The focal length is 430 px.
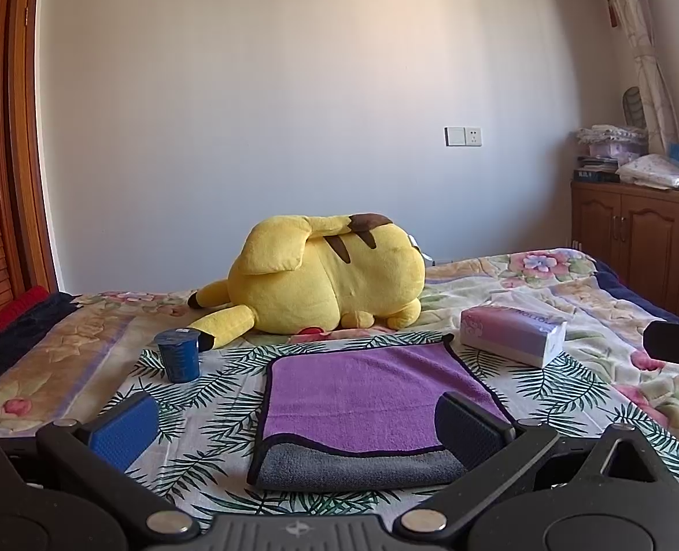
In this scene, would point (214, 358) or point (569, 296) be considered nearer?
point (214, 358)

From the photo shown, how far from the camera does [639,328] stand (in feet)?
2.352

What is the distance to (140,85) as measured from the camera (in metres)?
1.620

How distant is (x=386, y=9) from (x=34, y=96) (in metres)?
1.663

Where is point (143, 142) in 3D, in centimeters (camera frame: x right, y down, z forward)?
(-84.6, -59.4, 168.5)

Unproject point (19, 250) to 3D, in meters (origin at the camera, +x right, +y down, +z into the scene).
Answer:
(-0.735, -0.069, 0.795)

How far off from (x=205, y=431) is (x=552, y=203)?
6.410ft

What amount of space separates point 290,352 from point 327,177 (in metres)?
1.248

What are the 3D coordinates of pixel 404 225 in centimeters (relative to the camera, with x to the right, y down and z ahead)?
(28.9, -22.1, 188.6)

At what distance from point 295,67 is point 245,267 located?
127.7 centimetres

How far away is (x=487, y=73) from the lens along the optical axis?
5.764 ft

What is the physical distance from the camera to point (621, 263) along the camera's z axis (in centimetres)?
157.3

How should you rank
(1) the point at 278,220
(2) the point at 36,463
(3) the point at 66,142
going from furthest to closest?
(3) the point at 66,142
(1) the point at 278,220
(2) the point at 36,463

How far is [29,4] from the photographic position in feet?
4.393

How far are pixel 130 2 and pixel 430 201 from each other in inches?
65.60

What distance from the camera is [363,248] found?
0.834 metres

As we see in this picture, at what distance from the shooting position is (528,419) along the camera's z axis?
44.5cm

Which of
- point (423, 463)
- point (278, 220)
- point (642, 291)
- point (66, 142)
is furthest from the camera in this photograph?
point (66, 142)

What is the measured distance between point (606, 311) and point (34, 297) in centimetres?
129.0

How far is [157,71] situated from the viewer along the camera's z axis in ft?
5.301

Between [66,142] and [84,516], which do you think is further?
[66,142]

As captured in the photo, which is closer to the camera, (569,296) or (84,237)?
(569,296)

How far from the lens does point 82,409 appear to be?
0.510 m
